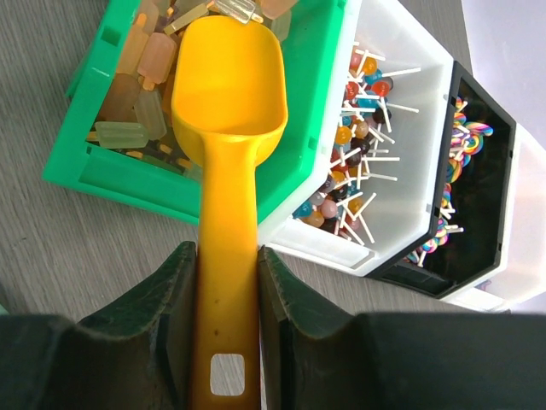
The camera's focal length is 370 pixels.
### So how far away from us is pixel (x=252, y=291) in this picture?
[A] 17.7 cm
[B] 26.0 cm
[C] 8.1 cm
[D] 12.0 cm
[D] 12.0 cm

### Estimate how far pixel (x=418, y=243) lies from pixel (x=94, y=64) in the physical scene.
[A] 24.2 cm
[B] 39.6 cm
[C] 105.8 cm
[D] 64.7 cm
[A] 24.2 cm

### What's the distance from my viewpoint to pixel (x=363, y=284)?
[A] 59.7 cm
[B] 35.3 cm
[B] 35.3 cm

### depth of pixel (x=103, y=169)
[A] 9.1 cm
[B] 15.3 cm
[B] 15.3 cm

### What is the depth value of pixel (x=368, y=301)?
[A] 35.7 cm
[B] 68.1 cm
[A] 35.7 cm

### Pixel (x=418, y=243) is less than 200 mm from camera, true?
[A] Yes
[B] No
[B] No

